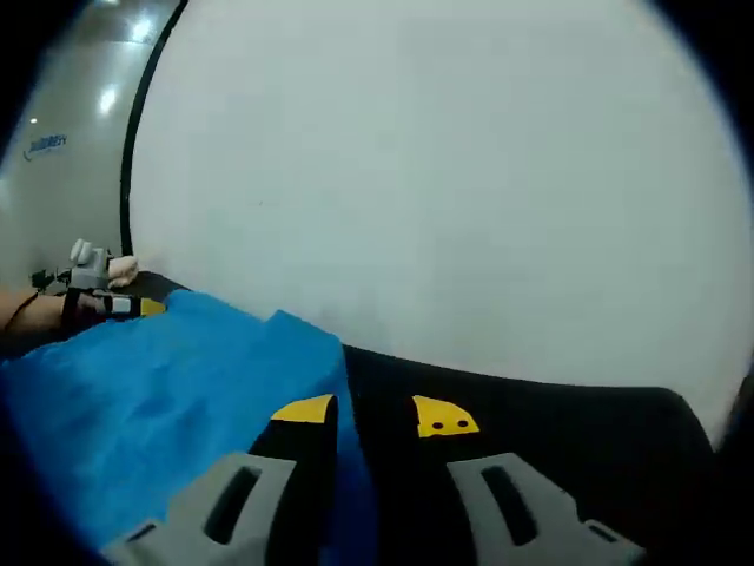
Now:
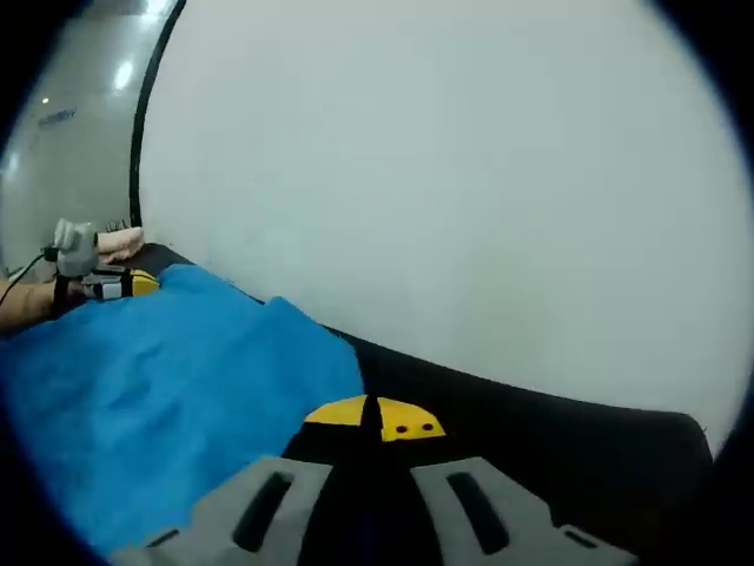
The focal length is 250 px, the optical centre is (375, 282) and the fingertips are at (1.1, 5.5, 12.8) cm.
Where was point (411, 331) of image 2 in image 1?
[393, 336]
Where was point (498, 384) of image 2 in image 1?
[489, 377]
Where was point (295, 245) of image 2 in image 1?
[284, 268]
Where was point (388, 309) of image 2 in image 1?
[371, 318]
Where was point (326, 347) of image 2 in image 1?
[321, 349]
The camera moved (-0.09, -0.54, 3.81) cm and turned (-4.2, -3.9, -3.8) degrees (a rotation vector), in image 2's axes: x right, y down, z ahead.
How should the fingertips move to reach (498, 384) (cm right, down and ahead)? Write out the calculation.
In image 1: (489, 377)
Lens distortion: too large to triangulate
Depth ≈ 16.9 cm
Right of the camera ≈ 9.8 cm
Down from the camera ≈ 8.1 cm
Offset = (right, down, depth) - fingertips = (9.8, 8.1, 16.9) - (1.1, 5.5, 12.8) = (8.7, 2.6, 4.1) cm
Between the fingers? no
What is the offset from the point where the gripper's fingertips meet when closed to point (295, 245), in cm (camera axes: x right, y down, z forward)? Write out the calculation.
In image 1: (284, 268)
Lens distortion: too large to triangulate
Depth ≈ 24.1 cm
Right of the camera ≈ -8.1 cm
Down from the camera ≈ -3.7 cm
Offset = (right, down, depth) - fingertips = (-8.1, -3.7, 24.1) - (1.1, 5.5, 12.8) = (-9.2, -9.2, 11.3) cm
Between the fingers? no
